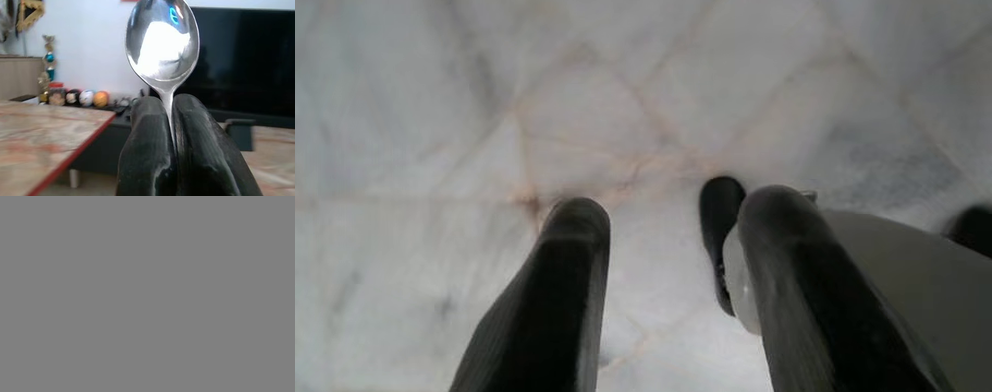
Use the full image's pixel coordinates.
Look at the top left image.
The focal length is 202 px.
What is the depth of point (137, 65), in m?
0.11
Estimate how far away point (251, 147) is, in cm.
53.7
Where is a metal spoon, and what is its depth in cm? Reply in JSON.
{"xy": [163, 39], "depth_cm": 11.0}
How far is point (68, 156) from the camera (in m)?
0.45
